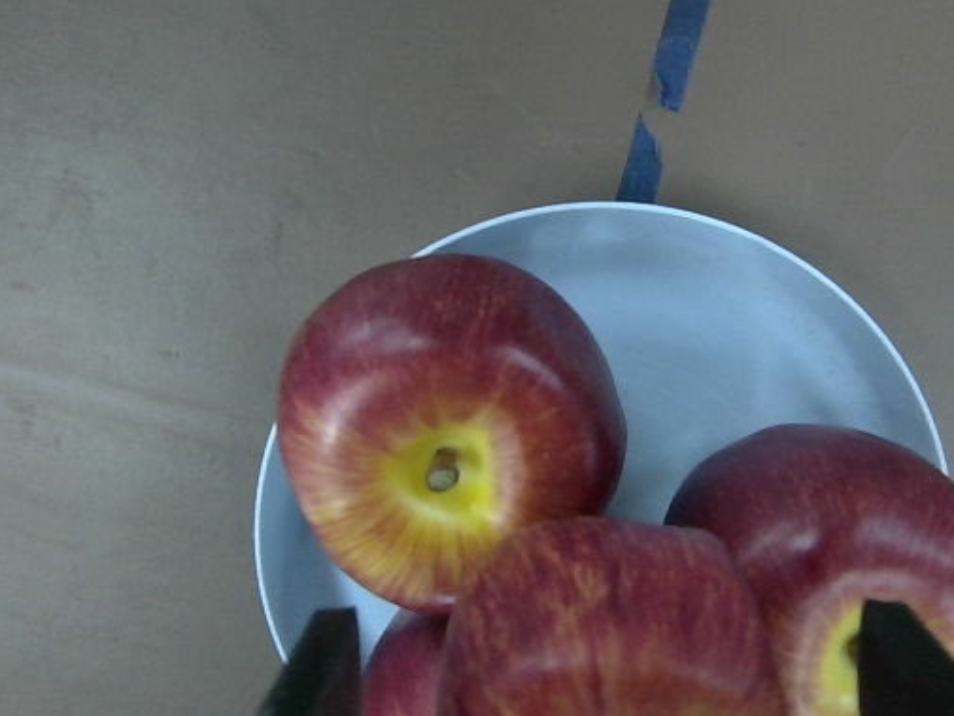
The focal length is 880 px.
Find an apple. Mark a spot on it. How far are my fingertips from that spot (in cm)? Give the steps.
Where the fingertips would meet: at (605, 632), depth ≈ 16.0 cm
Apple: at (605, 643), depth ≈ 12.4 cm
Ahead = object depth - fingertip depth = 12.4 - 16.0 = -3.6 cm
Right of the fingertips ≈ -0.3 cm
Down from the fingertips ≈ -1.2 cm
Distance = sqrt(ahead^2 + right^2 + down^2) = sqrt((-3.6)^2 + (-0.3)^2 + (-1.2)^2) = 3.8 cm
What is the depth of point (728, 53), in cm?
22.8
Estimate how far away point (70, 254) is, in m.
0.24
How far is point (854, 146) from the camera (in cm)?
23.1
